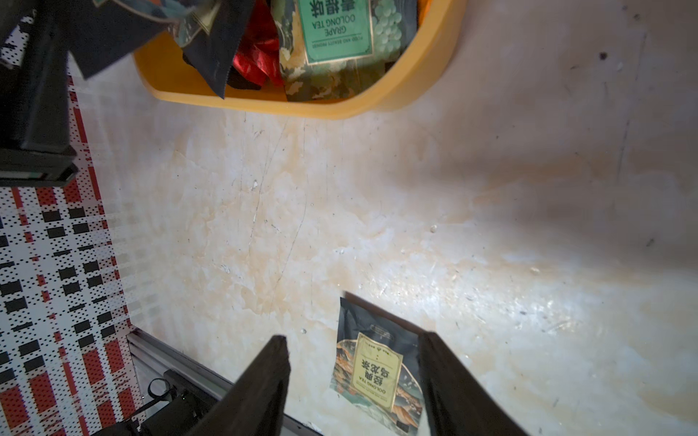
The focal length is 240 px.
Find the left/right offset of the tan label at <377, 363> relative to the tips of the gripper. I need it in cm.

2.1 to the right

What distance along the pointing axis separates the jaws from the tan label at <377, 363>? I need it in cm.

6.3

